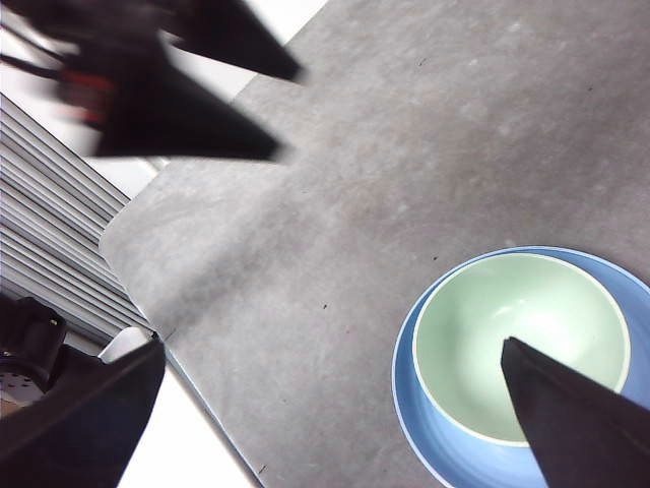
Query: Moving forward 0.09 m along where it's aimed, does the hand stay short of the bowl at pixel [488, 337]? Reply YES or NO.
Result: YES
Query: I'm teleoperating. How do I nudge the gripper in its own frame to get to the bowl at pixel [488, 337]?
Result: Right: 12.4 cm, down: 13.2 cm, forward: 21.2 cm
